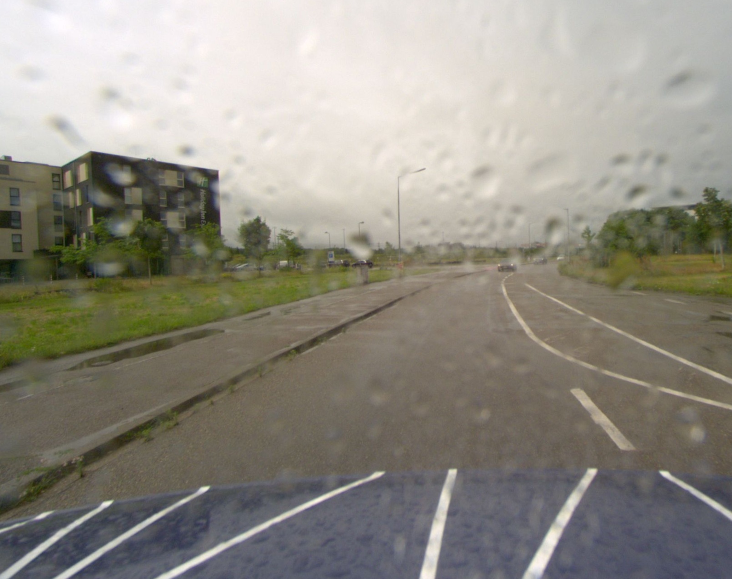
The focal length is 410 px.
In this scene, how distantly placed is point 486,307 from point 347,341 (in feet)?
21.9

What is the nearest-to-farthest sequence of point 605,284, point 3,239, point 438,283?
point 605,284 → point 438,283 → point 3,239

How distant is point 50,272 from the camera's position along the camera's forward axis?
2486 inches

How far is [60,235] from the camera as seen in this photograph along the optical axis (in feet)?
228

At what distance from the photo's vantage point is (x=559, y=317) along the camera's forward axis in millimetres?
10817

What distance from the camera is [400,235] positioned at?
3426cm

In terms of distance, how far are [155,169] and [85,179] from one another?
7826 mm

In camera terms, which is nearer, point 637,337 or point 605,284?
point 637,337

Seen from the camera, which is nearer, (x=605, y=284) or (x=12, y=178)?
(x=605, y=284)

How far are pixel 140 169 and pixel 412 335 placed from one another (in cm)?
6476

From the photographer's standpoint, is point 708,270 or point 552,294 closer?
point 552,294

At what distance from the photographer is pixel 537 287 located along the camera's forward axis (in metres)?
20.9

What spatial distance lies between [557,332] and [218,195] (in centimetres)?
6887

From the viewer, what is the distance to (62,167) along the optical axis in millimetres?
69188

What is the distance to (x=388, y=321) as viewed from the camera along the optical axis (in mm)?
11208

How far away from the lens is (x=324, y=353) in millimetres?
7828

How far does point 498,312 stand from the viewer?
40.3 ft

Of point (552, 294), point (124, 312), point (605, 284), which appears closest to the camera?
point (124, 312)

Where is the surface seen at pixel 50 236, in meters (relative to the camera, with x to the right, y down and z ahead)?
(-42.77, -7.78, 68.80)

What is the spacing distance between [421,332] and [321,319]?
11.1ft

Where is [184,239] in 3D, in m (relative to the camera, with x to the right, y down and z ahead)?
(-25.48, -7.58, 67.68)

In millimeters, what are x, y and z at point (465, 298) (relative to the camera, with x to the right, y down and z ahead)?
(4230, 403, 16623)

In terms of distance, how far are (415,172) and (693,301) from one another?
23.4 m
